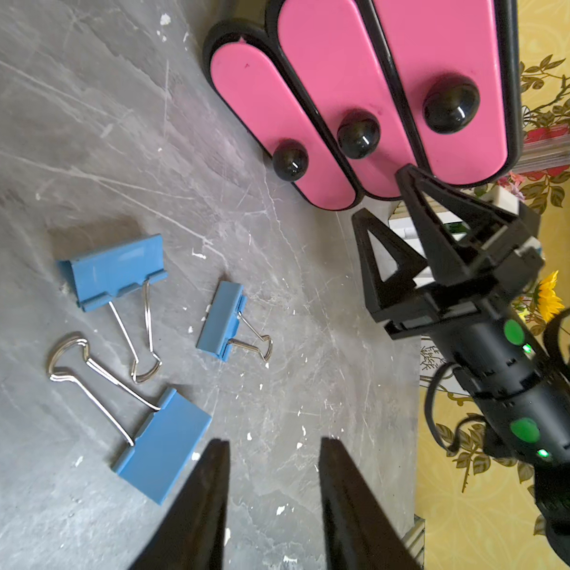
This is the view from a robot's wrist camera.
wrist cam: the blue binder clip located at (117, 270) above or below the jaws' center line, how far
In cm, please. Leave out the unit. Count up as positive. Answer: +1.5
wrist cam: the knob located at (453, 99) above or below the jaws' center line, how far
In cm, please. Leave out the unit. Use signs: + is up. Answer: +9.0
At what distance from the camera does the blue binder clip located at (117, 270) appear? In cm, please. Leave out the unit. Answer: 16.8
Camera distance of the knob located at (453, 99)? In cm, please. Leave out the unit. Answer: 18.7
